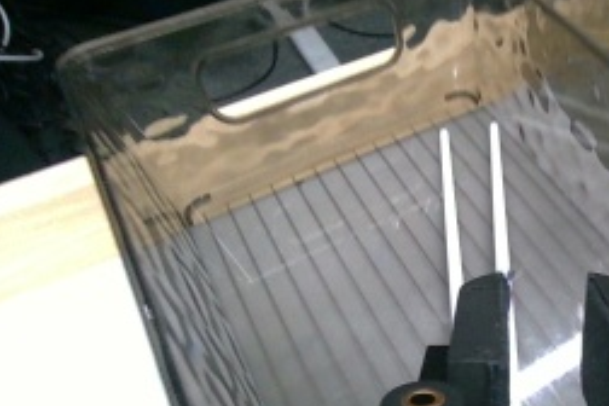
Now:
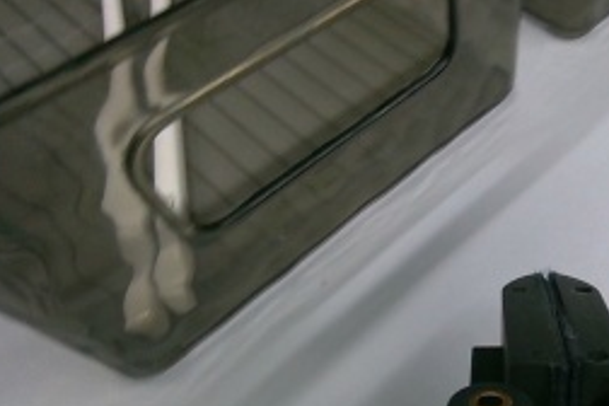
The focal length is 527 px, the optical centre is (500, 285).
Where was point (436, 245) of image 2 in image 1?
out of view
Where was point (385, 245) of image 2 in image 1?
out of view
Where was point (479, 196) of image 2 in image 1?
out of view
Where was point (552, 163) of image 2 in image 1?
out of view
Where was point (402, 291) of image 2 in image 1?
out of view
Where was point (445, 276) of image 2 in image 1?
out of view
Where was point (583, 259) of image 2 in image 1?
out of view
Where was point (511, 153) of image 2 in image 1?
out of view
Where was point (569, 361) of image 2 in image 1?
on the gripper
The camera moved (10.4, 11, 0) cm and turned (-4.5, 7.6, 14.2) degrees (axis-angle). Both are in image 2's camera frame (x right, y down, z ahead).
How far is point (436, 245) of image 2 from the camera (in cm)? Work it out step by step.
Match in image 1: out of view, so can't triangulate
Estimated depth ≈ 16.1 cm
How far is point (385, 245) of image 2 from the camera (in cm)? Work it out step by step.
Match in image 1: out of view, so can't triangulate
Estimated depth ≈ 16.1 cm
